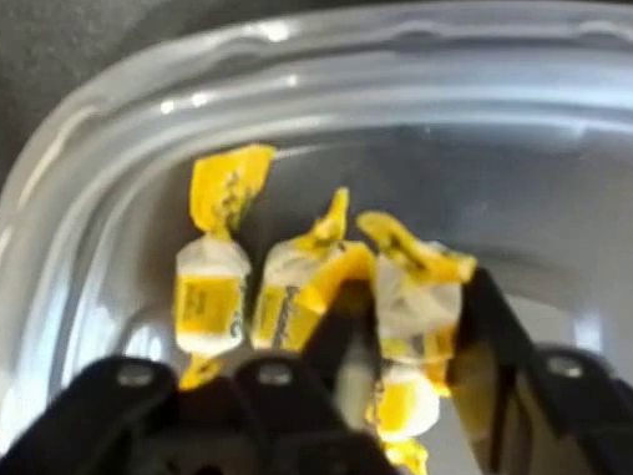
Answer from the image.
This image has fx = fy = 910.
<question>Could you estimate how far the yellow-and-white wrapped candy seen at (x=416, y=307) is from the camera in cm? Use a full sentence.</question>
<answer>In camera coordinates, the yellow-and-white wrapped candy seen at (x=416, y=307) has a depth of 15.8 cm.</answer>
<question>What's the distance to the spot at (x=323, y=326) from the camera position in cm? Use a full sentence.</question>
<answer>Measured from the camera, the spot at (x=323, y=326) is 14.7 cm away.</answer>
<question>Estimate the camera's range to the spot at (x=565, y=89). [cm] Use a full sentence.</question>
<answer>The camera is separated from the spot at (x=565, y=89) by 16.2 cm.</answer>
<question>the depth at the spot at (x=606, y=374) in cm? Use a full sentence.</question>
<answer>The image puts the spot at (x=606, y=374) at a depth of 13.2 cm.</answer>
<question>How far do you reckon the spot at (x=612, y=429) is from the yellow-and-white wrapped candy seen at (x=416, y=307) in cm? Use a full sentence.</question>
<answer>The distance separating the spot at (x=612, y=429) and the yellow-and-white wrapped candy seen at (x=416, y=307) is roughly 5.3 cm.</answer>
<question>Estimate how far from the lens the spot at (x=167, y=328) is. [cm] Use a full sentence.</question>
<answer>The camera is separated from the spot at (x=167, y=328) by 18.8 cm.</answer>
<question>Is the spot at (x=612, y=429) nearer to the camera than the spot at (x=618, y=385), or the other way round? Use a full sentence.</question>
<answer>In the comparison between the spot at (x=618, y=385) and the spot at (x=612, y=429), the closer to the camera is the spot at (x=612, y=429).</answer>
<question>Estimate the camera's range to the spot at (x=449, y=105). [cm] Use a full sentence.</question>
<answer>Measured from the camera, the spot at (x=449, y=105) is 16.5 cm away.</answer>
